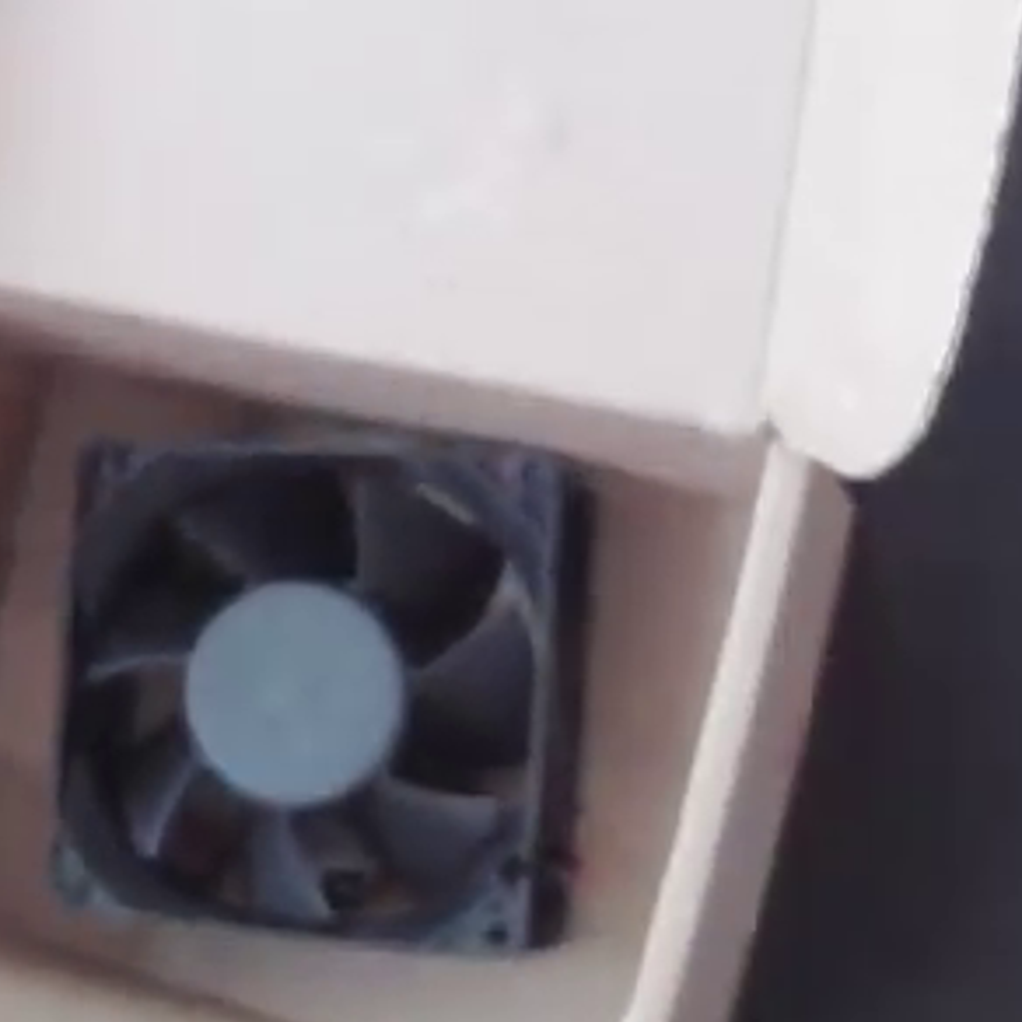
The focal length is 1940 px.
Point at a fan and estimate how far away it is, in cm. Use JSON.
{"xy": [323, 638], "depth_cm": 33.4}
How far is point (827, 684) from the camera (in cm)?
34.6
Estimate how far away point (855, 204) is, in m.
0.241
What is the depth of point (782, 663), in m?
0.285
